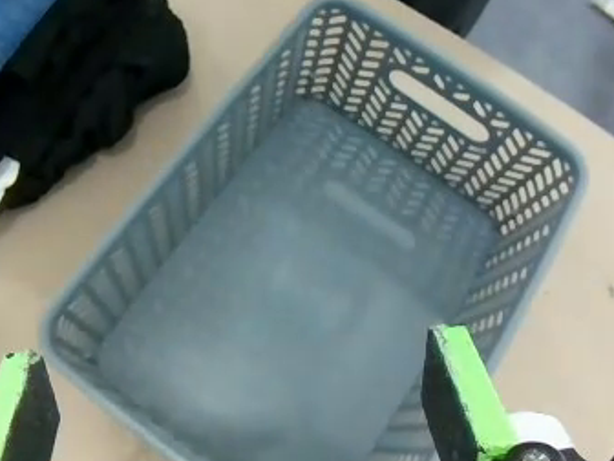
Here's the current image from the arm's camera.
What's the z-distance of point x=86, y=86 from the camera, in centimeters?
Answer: 45.1 cm
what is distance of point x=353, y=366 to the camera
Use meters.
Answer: 0.478 m
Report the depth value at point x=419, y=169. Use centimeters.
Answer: 53.7 cm
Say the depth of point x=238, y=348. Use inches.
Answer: 18.4 in
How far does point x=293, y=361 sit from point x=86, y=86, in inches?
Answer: 9.7 in
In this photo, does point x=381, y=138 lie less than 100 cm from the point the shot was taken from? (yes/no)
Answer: yes
